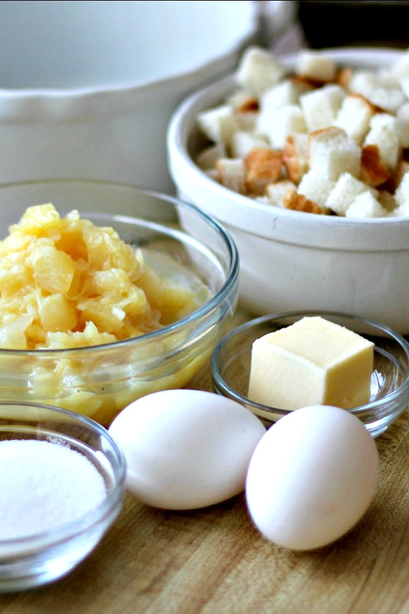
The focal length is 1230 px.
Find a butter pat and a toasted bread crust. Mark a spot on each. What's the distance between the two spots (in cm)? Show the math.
Butter pat: at (311, 366), depth ≈ 47.3 cm
Toasted bread crust: at (262, 168), depth ≈ 56.3 cm
Offset across the image ≈ 8.8 cm
Depth offset = 56.3 - 47.3 = 9.0 cm
Distance = sqrt(offset across the image^2 + depth offset^2) = sqrt(8.8^2 + 9.0^2) = 12.6 cm
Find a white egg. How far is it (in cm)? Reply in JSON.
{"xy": [185, 447], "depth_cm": 44.3}
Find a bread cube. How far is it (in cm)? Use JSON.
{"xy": [385, 138], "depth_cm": 55.6}
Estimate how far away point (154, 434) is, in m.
0.446
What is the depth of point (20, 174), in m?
0.616
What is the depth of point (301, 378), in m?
0.478
